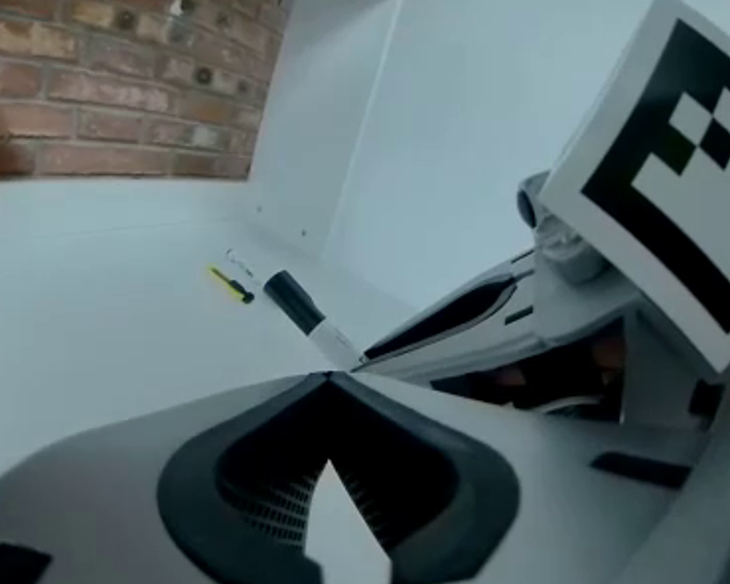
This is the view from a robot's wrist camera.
- The point at [156, 184] is how far from the camera in centimeters? Return JSON.
- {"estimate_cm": 40.1}
- The point at [162, 364] is how far from the camera in centimeters? Return JSON.
- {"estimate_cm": 23.4}
- The point at [438, 54] is how far from the camera in centimeters? Return JSON.
- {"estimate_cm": 36.8}
- The point at [188, 115] is how far from the camera in centimeters? Return JSON.
- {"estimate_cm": 44.0}
- The point at [545, 129] is how far from the camera in centimeters? Return JSON.
- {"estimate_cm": 35.6}
